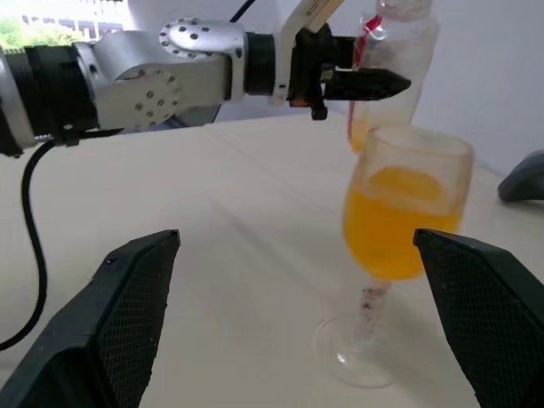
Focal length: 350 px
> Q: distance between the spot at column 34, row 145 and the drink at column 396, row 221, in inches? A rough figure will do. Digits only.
9
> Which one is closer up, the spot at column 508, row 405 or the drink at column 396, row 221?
spot at column 508, row 405
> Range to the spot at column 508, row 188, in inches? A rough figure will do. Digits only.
20
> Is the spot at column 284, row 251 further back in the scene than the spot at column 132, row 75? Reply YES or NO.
YES
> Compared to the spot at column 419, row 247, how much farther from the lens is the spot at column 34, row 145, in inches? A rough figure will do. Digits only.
5
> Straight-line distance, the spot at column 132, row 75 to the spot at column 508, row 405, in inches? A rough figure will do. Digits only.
9
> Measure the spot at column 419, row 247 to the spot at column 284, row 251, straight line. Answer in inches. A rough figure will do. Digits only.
11
